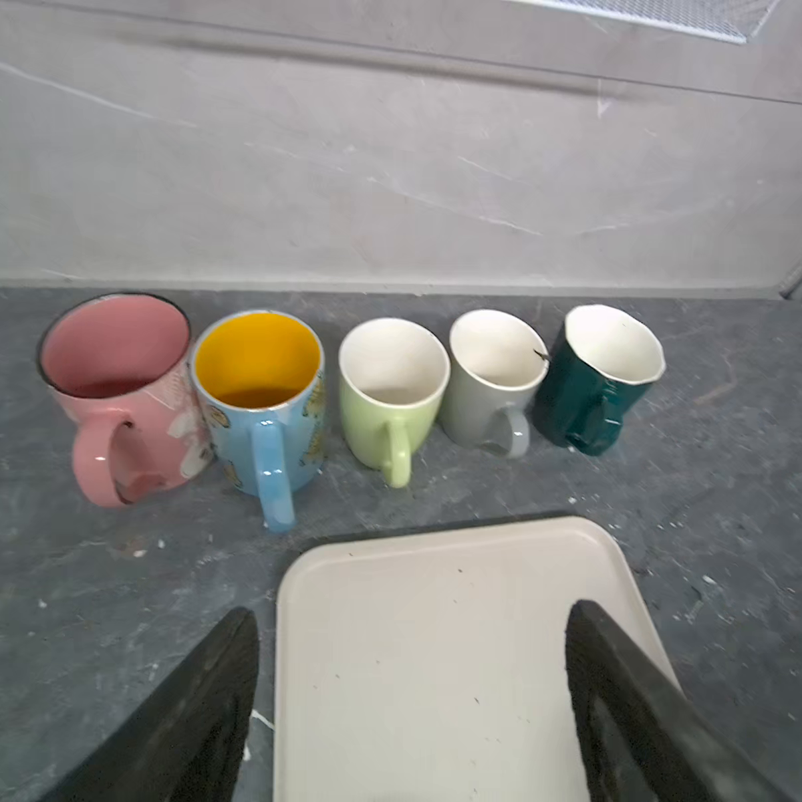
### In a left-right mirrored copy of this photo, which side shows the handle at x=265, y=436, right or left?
Right

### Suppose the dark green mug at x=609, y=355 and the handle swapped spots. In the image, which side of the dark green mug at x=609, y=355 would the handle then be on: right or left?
Right

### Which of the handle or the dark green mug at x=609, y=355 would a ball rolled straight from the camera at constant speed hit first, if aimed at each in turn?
The handle

